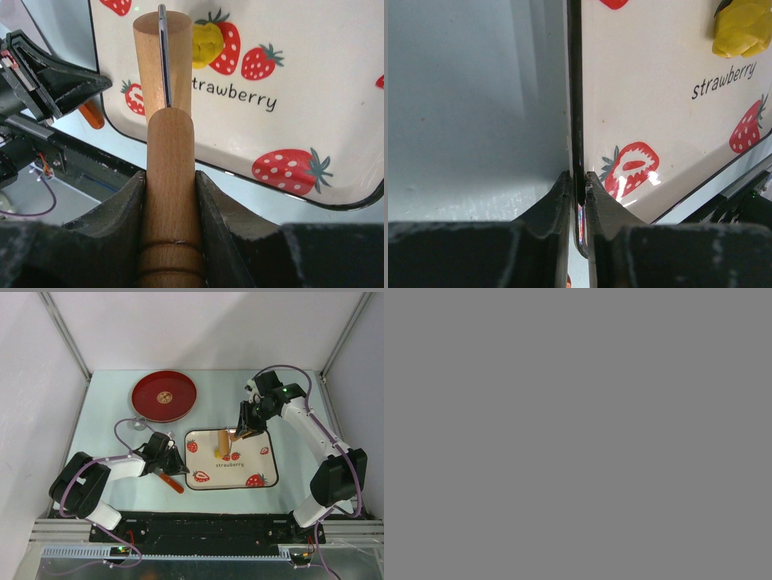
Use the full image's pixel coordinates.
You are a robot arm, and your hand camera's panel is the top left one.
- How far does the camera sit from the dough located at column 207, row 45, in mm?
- The camera is 252 millimetres from the dough located at column 207, row 45.
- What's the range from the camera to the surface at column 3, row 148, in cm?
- The surface at column 3, row 148 sits about 49.0 centimetres away.
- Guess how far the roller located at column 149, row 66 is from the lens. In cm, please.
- Its depth is about 17.3 centimetres.
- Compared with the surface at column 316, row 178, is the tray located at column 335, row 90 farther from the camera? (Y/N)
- N
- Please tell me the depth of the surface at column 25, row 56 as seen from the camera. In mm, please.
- The depth is 274 millimetres.
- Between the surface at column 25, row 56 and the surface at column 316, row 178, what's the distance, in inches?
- Approximately 14.2 inches.
